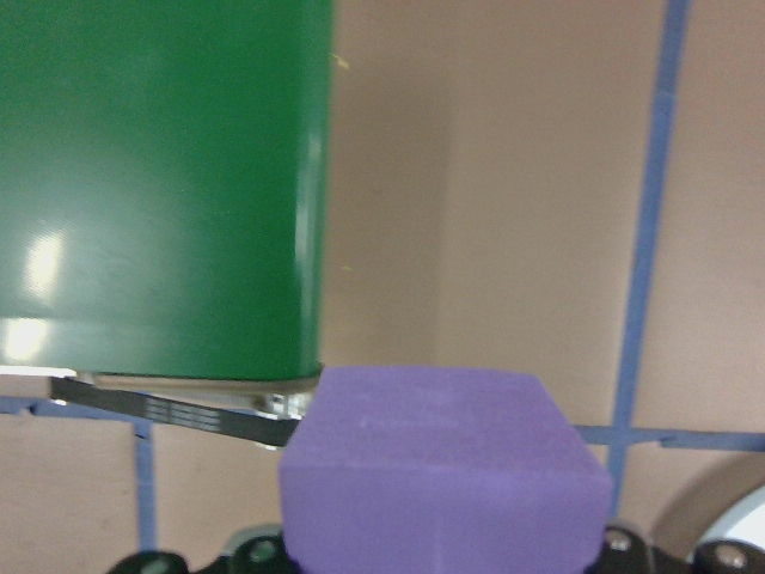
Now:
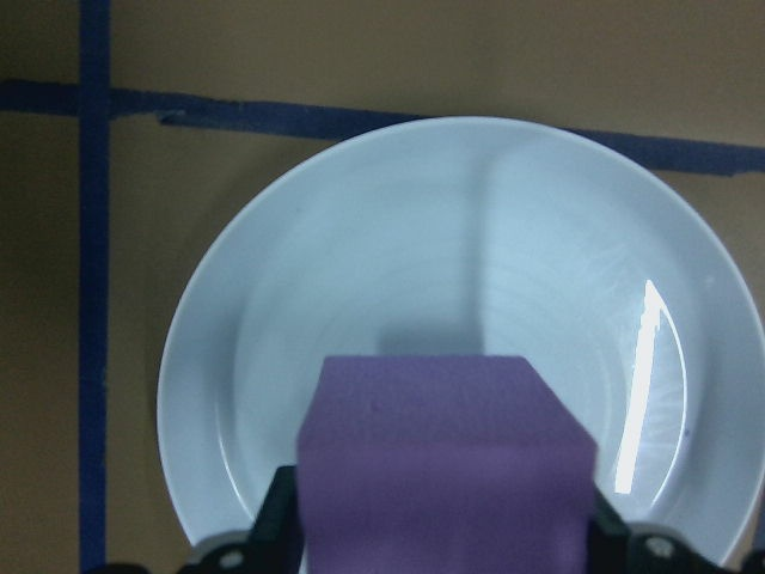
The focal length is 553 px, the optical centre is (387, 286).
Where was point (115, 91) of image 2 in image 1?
[634, 429]
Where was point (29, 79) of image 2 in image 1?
[578, 424]
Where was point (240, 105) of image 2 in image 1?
[714, 433]
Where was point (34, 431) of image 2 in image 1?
out of view
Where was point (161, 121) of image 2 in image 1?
[662, 444]
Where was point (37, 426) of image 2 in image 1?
out of view
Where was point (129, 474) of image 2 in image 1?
out of view
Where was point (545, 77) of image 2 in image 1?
out of view
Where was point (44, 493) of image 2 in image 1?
out of view
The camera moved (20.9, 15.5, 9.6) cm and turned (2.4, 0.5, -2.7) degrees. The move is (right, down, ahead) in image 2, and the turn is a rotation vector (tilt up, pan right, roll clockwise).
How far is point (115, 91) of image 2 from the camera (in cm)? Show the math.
In image 1: (634, 429)
Lens distortion: small
Without the rotation = (634, 429) rotated by (-2.4, -0.5, 2.7) degrees = (624, 465)
Shift in x = 624 - 115 = 509 px
Pixels from centre = 624 - 387 = 237 px
Depth = (focal length · move right - pixels from centre · move ahead) / shift = (553 · 20.9 - 237 · 9.6) / 509 = (11557.7 - 2275.2) / 509 = 9282.5 / 509 = 18.2 cm
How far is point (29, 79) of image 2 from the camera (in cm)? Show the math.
In image 1: (578, 424)
Lens distortion: small
Without the rotation = (578, 424) rotated by (-2.4, -0.5, 2.7) degrees = (568, 457)
Shift in x = 568 - 29 = 539 px
Pixels from centre = 568 - 387 = 181 px
Depth = (focal length · move right - pixels from centre · move ahead) / shift = (553 · 20.9 - 181 · 9.6) / 539 = (11557.7 - 1737.6) / 539 = 9820.1 / 539 = 18.2 cm
